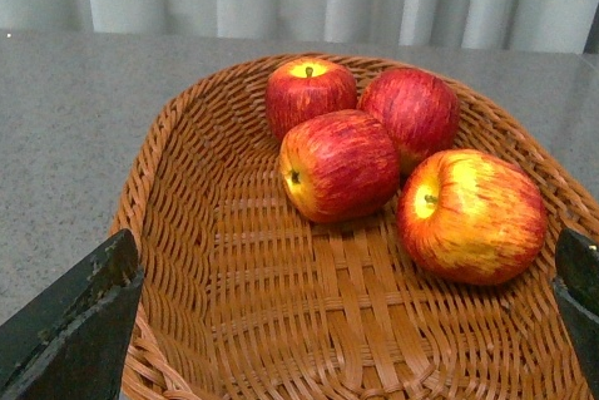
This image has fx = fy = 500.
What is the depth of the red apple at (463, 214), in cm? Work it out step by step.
Real size ≈ 7.3 cm
Endpoints: (401, 194), (543, 241)
Size in the image = √((543 − 401)² + (241 − 194)²) = 150 px
Depth = focal length × real size / size in the image = 500 × 7.3 / 150 = 24.3 cm
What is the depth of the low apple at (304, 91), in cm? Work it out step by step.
Real size ≈ 6.6 cm
Endpoints: (265, 109), (350, 71)
Size in the image = √((350 − 265)² + (109 − 71)²) = 93 px
Depth = focal length × real size / size in the image = 500 × 6.6 / 93 = 35.5 cm
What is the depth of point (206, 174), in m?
0.339
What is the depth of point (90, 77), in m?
0.526
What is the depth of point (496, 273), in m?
0.243
